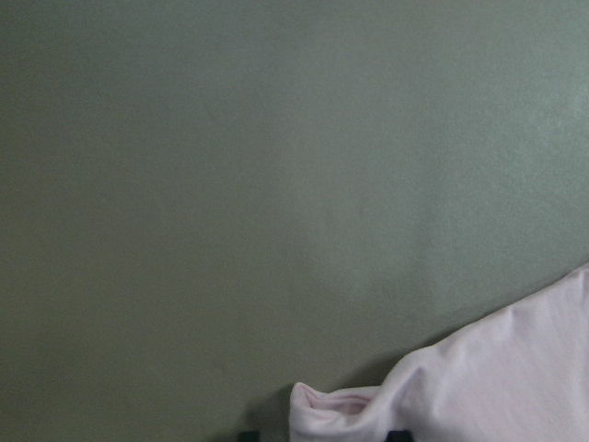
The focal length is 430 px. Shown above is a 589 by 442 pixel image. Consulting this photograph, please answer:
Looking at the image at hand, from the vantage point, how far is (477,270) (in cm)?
16.6

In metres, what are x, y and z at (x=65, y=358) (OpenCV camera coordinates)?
(-0.083, 0.049, 0.156)

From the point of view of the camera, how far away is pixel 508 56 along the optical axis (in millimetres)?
177

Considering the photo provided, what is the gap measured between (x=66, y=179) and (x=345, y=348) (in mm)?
124

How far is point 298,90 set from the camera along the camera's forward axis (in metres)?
0.171

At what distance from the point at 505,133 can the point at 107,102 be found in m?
0.159

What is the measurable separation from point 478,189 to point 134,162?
135 millimetres

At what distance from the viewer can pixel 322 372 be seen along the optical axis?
0.159 m

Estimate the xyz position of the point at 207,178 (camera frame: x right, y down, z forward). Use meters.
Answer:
(-0.034, -0.018, 0.165)

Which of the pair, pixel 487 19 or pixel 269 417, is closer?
pixel 269 417

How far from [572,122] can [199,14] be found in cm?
15.9

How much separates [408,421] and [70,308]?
0.429ft

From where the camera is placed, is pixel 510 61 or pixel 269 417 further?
pixel 510 61

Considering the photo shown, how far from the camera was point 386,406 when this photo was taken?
0.154m

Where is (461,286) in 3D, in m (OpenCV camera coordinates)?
(0.064, 0.024, 0.165)

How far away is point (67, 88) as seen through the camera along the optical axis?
0.547ft

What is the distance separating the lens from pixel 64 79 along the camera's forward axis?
6.58 inches

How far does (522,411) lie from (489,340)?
1.13 inches

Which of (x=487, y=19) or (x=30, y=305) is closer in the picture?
(x=30, y=305)

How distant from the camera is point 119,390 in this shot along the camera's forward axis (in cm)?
15.5

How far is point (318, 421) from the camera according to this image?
0.490ft
